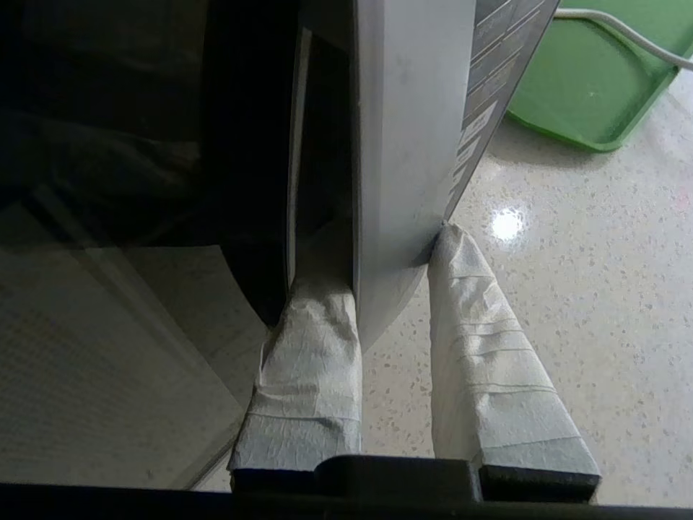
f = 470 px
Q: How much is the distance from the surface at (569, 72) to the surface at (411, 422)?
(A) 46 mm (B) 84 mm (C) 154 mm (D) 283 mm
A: (D)
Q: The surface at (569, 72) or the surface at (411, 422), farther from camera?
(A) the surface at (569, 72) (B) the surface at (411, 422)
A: (A)
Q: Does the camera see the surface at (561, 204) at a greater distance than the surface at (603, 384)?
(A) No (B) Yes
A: (B)
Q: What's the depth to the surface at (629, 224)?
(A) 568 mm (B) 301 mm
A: (B)
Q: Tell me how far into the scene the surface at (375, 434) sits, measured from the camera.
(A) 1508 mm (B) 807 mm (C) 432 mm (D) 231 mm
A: (D)
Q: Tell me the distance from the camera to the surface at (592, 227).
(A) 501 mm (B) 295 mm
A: (B)
